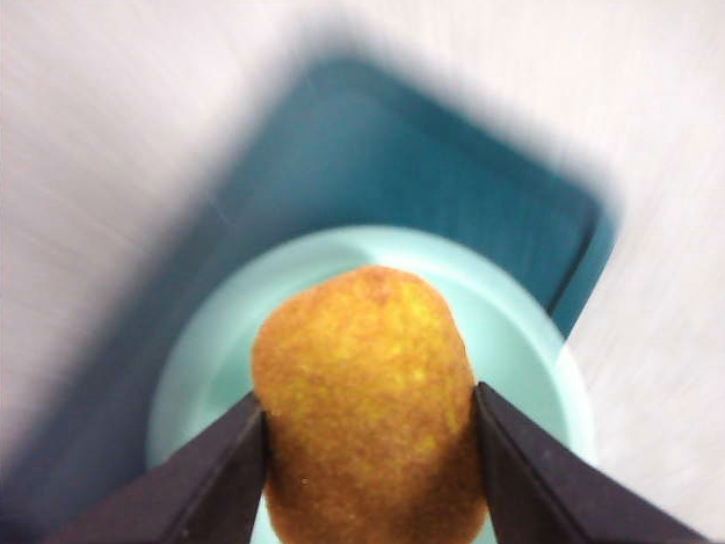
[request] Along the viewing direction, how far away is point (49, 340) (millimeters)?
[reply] It's 214mm away.
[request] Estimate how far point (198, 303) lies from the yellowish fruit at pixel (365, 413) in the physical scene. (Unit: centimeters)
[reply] Just about 13.2cm.
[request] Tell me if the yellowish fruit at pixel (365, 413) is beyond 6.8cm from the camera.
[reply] Yep
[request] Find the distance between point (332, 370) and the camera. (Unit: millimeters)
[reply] That's 108mm.
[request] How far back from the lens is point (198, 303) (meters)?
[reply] Roughly 0.217m from the viewpoint.
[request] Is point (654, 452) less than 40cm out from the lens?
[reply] Yep
